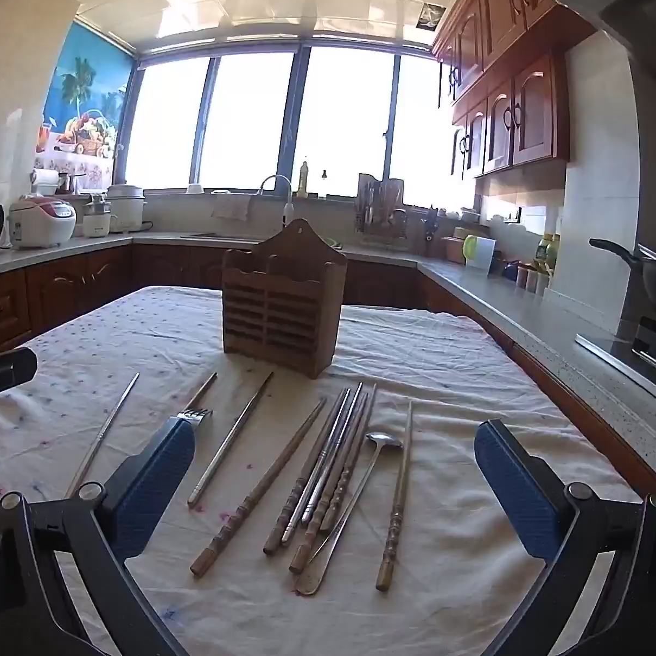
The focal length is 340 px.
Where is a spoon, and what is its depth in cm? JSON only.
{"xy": [313, 573], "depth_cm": 15.2}
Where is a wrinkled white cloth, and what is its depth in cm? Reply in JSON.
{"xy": [463, 571], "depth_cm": 15.3}
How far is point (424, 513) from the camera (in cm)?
20.6
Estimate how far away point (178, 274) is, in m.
1.50
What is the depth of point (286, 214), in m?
1.79
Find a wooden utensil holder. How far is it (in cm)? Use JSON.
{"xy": [282, 290], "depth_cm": 38.7}
